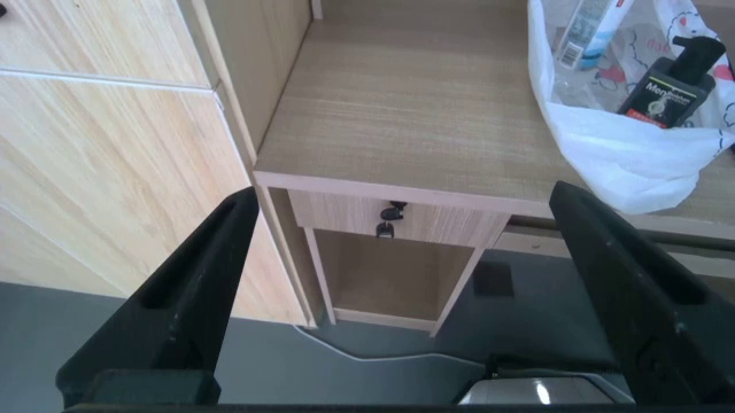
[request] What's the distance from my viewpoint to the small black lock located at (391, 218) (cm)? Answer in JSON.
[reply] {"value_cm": 47.2}
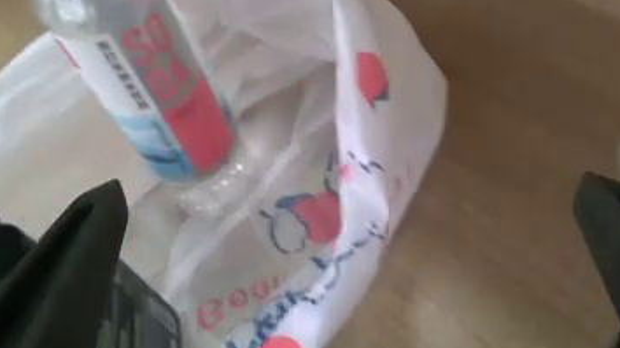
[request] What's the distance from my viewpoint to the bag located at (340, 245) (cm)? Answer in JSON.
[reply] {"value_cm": 22.5}
